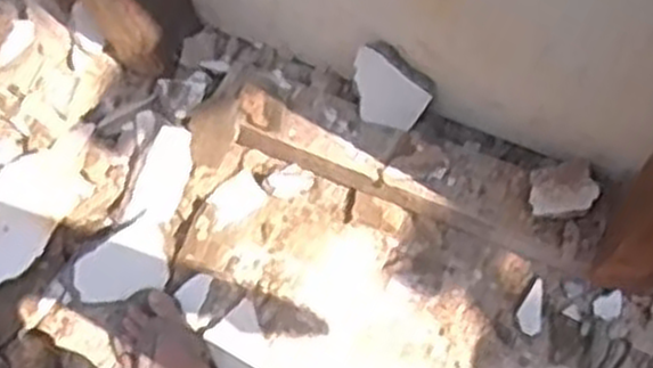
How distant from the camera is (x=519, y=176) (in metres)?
1.24

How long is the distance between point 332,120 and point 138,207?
30.2cm

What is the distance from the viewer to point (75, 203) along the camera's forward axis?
1.29m

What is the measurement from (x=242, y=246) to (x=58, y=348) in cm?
28.9

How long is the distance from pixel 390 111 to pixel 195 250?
34.1 centimetres

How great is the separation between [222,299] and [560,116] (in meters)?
0.53

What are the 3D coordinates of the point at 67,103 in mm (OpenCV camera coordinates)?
(-372, -117, 1314)

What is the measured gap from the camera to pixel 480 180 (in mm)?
1246

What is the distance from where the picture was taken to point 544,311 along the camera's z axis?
1.26 metres

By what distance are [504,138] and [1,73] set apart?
719 mm

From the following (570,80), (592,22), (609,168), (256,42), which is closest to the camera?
(592,22)

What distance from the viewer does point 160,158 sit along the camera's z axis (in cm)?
128.8

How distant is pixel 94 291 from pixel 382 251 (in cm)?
41.1

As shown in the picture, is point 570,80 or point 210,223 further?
point 210,223

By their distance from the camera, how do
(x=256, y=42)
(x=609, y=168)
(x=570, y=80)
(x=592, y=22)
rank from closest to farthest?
(x=592, y=22) → (x=570, y=80) → (x=609, y=168) → (x=256, y=42)

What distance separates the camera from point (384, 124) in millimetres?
1279

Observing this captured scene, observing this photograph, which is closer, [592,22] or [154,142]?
[592,22]

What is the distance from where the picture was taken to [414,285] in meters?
1.30

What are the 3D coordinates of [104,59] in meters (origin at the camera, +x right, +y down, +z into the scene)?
(-0.327, -0.183, 1.340)

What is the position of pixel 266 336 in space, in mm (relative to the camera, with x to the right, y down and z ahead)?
(-85, 215, 1284)

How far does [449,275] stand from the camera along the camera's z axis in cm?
129.3

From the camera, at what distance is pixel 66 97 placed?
131.3 cm
